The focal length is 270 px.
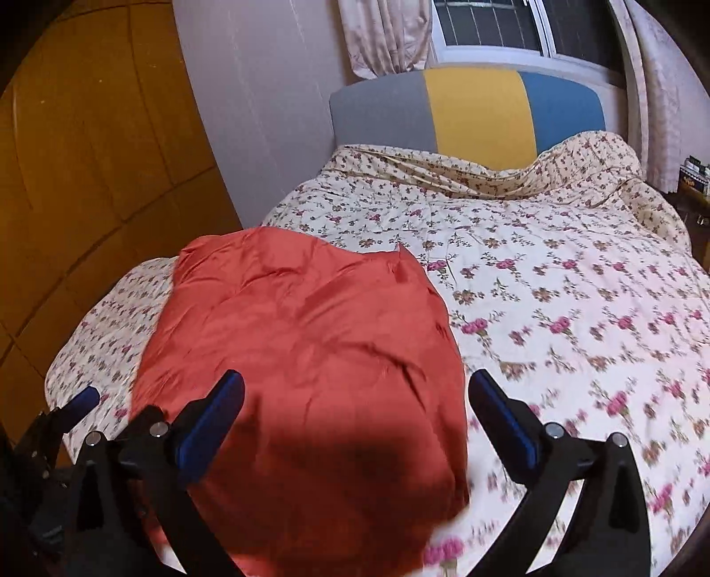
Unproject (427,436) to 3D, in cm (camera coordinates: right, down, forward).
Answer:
(3.5, 6.6, 11.5)

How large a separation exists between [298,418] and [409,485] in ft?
0.208

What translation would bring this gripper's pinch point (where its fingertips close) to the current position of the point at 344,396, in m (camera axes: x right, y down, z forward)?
(-0.006, 0.013, 0.004)

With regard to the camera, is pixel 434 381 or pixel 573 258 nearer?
pixel 434 381

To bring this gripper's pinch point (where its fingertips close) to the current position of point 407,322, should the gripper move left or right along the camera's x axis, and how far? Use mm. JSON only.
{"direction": "right", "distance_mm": 31}

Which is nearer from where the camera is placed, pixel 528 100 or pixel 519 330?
pixel 519 330

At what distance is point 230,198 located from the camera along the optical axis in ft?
5.424

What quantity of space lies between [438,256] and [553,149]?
82.4cm

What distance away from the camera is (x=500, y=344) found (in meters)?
0.241

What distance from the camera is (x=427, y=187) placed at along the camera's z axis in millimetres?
889

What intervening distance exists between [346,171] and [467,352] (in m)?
0.889

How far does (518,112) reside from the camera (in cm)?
68.3

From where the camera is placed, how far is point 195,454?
62mm

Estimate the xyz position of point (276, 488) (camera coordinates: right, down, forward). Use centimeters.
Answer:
(-3.6, 8.9, 10.2)

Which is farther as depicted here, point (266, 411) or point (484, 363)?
point (484, 363)

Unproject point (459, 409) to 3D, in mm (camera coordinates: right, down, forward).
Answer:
(57, 59, 131)

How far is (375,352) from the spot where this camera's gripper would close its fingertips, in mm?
21

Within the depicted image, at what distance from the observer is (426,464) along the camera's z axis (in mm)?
107

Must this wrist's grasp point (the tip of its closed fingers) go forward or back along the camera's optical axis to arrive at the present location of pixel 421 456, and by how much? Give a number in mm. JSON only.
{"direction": "back", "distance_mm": 19}

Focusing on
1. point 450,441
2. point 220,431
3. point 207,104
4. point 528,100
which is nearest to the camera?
point 220,431

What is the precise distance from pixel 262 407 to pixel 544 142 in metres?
1.129

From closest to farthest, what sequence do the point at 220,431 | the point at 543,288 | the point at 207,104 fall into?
the point at 220,431, the point at 543,288, the point at 207,104

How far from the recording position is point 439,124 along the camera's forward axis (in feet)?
2.626

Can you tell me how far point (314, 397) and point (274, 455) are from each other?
3.7 cm

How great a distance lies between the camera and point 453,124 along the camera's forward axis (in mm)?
783

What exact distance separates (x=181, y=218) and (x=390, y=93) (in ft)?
4.129

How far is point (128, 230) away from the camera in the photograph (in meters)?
0.974
